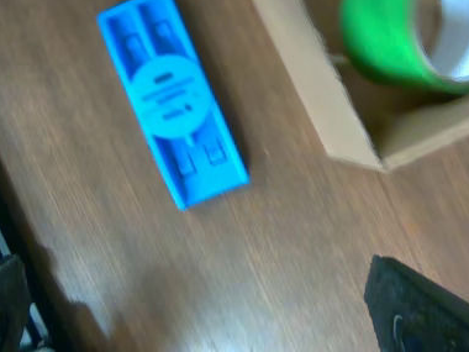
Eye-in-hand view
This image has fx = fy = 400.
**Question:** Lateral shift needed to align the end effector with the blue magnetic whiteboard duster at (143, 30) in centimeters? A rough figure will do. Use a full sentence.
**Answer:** With respect to the gripper tips, the lateral displacement of the blue magnetic whiteboard duster at (143, 30) is 4 cm to the left.

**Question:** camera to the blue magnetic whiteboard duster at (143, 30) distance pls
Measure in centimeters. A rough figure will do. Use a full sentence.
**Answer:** The distance between the lens and the blue magnetic whiteboard duster at (143, 30) is 28 cm.

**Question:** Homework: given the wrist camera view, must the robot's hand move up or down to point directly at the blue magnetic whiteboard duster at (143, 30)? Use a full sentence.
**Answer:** In the wrist camera image, pointing straight at the blue magnetic whiteboard duster at (143, 30) requires the gripper to move up.

